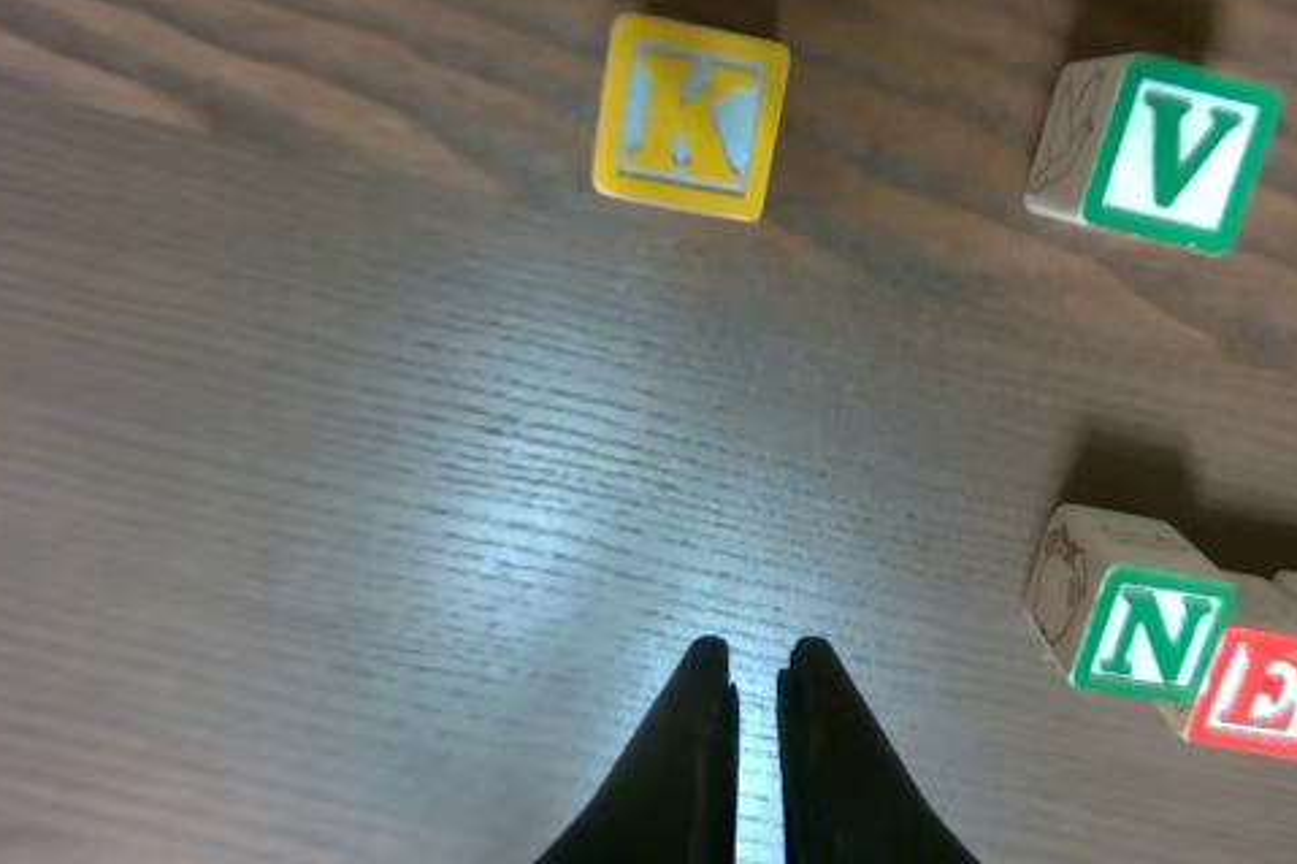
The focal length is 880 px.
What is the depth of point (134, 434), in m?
0.191
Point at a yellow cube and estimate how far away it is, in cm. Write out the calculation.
Location: (694, 93)
Endpoints: (671, 206), (705, 28)
Span in pixels = √((705 - 671)² + (206 - 28)²) = 181 px
Actual span ≈ 3.0 cm
Distance from the camera = focal length · actual span / span in pixels = 880 · 3.0 / 181 = 14.6 cm
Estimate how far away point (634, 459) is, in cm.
19.8
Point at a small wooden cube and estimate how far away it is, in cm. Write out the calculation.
Location: (1157, 142)
Endpoints: (1047, 123), (1257, 176)
Span in pixels = √((1257 - 1047)² + (176 - 123)²) = 217 px
Actual span ≈ 3.9 cm
Distance from the camera = focal length · actual span / span in pixels = 880 · 3.9 / 217 = 15.8 cm
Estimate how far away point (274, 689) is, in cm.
21.0
